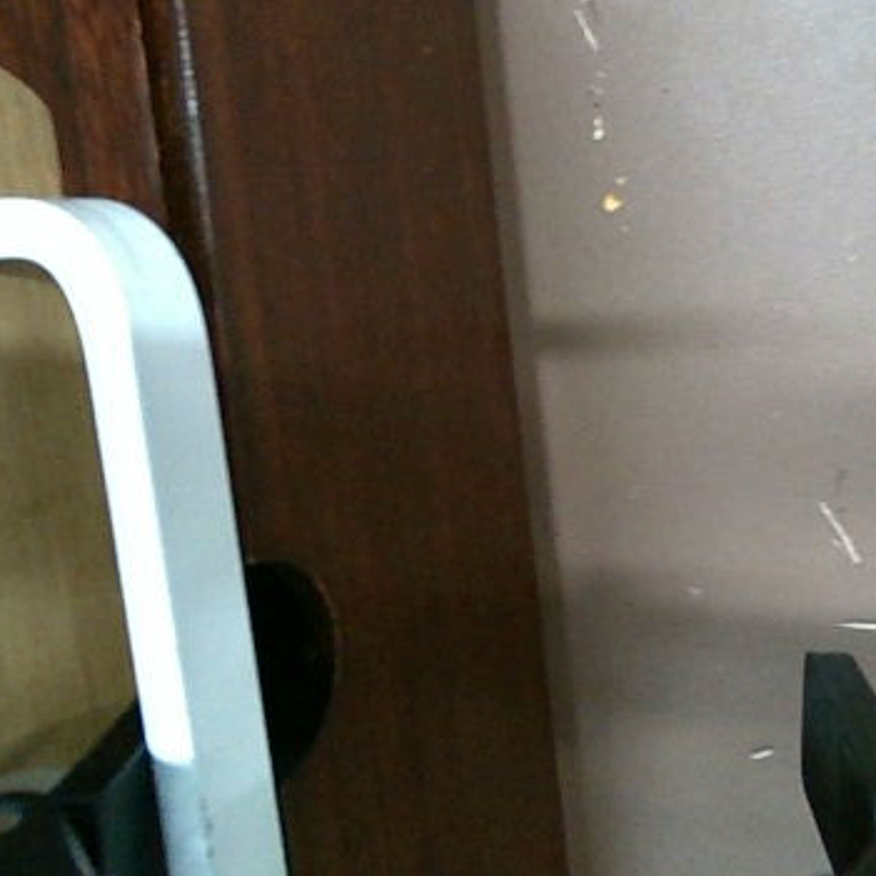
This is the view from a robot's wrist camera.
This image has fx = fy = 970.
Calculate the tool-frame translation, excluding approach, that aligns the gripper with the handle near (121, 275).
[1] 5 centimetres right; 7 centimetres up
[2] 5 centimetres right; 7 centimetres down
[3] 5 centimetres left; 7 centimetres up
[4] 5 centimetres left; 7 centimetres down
3
